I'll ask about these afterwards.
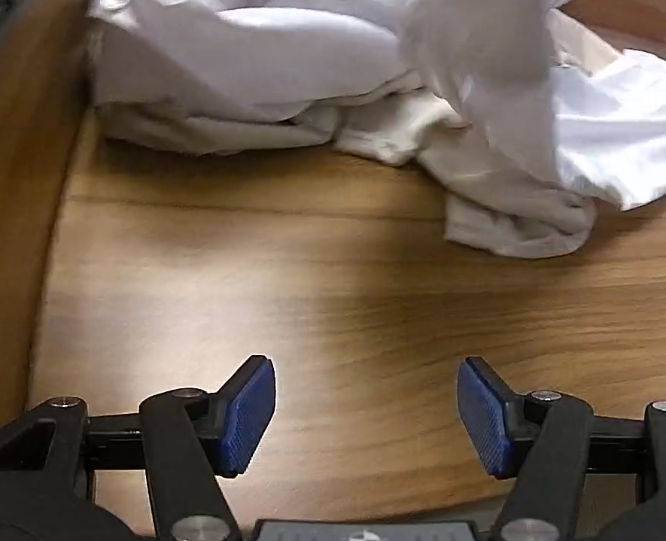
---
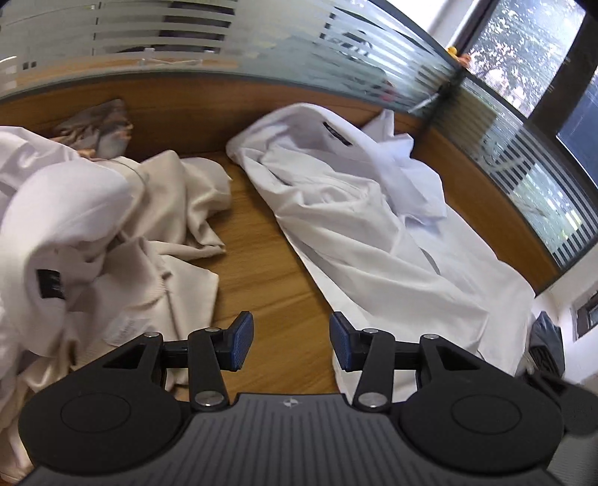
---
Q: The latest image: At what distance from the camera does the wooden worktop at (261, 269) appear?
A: 31.2 centimeters.
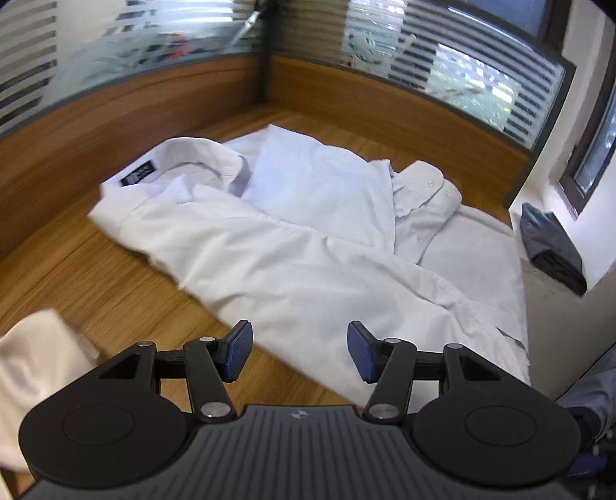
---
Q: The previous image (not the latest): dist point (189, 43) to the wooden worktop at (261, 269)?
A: 31.0 centimeters.
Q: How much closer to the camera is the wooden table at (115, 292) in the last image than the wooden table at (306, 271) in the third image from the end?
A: 11.9 centimeters.
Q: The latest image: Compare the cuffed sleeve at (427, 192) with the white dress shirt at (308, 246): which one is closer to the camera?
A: The white dress shirt.
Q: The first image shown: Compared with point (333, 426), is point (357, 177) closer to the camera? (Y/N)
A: N.
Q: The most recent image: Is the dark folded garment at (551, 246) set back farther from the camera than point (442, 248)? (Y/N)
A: Y.
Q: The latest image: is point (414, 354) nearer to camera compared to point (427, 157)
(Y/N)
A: Y.
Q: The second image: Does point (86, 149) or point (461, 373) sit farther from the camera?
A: Point (86, 149).
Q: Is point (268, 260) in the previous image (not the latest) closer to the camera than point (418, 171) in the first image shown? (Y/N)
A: Y.
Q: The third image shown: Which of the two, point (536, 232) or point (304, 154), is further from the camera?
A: Point (536, 232).
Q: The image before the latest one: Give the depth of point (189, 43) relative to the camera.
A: 26.6 centimeters.
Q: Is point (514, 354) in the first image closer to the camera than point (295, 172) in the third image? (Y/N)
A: Y.
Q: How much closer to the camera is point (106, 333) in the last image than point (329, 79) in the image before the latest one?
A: 25.8 centimeters.
